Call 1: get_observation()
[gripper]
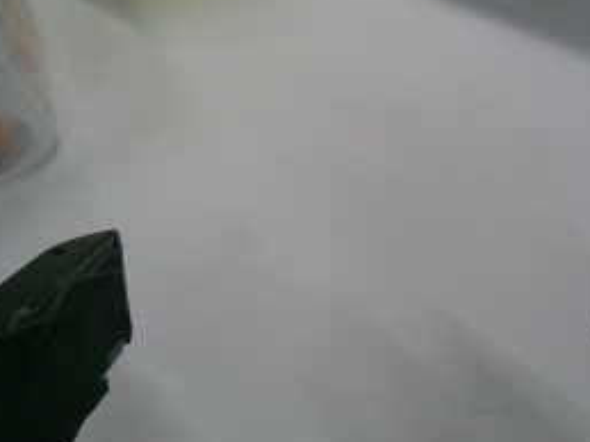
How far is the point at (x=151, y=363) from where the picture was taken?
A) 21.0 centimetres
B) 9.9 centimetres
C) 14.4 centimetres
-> C
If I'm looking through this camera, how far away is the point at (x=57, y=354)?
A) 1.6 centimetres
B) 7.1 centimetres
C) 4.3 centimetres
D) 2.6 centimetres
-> B
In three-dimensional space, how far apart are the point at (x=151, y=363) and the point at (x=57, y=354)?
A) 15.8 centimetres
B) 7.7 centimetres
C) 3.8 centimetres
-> B
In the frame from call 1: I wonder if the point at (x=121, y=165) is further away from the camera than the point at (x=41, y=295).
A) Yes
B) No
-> A
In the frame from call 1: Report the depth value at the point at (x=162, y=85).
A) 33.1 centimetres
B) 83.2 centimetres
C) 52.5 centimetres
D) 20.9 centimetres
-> D
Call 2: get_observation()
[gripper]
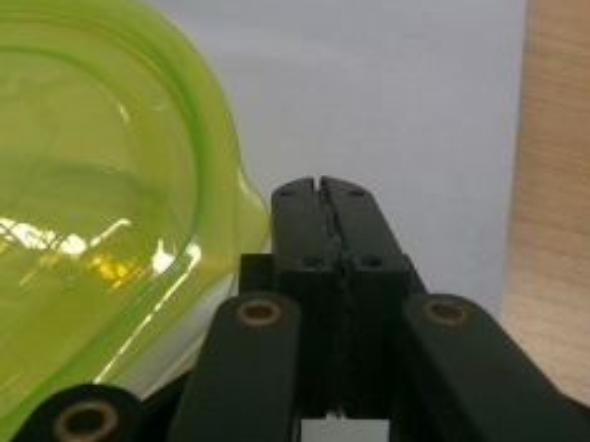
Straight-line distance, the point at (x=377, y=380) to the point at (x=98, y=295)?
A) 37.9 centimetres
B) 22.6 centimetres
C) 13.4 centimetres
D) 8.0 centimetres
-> D
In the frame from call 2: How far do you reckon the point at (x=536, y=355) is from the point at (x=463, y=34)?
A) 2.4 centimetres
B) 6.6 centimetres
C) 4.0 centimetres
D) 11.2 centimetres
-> D
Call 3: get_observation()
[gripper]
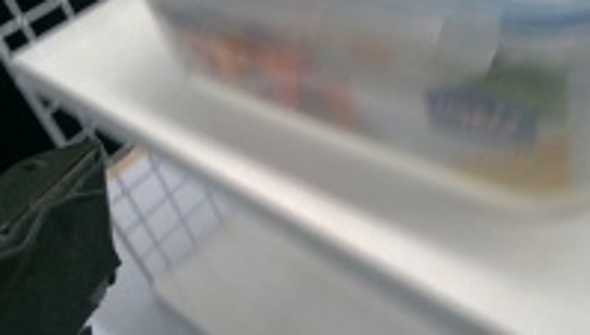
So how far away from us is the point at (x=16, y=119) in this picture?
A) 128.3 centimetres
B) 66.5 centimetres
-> A
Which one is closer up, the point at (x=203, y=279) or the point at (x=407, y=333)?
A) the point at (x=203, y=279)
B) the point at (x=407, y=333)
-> B
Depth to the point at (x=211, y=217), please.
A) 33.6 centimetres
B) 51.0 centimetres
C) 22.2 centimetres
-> B
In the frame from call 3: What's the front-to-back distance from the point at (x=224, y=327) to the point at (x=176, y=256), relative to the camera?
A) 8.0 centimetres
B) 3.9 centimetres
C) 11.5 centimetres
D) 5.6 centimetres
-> A
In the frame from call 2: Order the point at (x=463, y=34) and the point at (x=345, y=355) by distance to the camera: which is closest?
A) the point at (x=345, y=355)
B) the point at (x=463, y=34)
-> A
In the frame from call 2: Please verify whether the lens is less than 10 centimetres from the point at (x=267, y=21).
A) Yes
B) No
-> B
